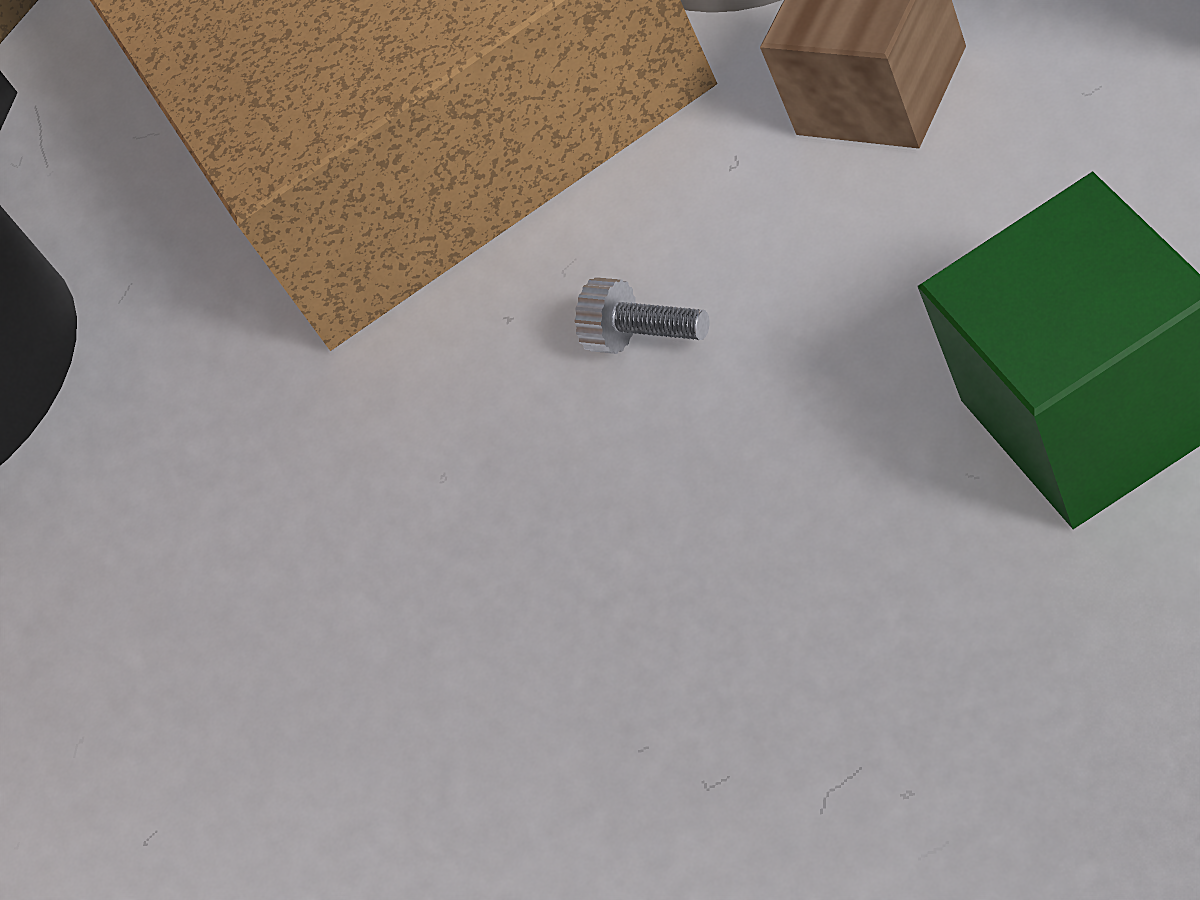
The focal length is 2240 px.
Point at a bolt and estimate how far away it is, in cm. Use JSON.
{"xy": [624, 317], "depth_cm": 42.8}
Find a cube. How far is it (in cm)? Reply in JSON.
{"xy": [1076, 346], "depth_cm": 35.6}
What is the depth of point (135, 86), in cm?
53.8
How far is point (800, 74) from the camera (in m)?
0.434
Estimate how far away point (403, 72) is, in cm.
43.9
